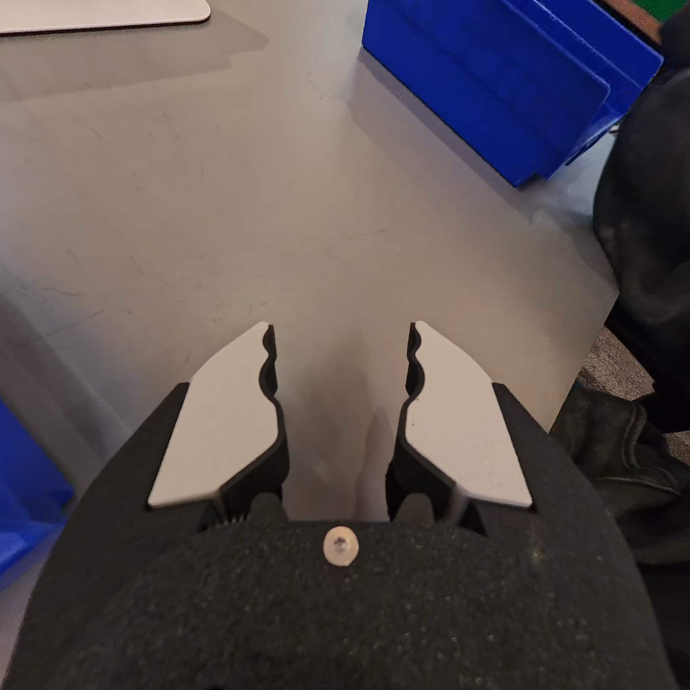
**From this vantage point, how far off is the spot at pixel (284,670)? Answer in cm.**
3.7 centimeters or so.

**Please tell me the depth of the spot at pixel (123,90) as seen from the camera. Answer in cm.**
The camera is 22.7 centimeters from the spot at pixel (123,90).

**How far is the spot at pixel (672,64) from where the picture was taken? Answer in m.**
Its depth is about 0.252 meters.

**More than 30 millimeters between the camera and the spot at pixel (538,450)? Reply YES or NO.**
YES

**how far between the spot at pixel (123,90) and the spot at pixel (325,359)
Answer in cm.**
About 26.6 centimeters, straight-line.

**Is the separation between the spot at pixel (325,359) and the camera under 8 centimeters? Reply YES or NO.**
NO

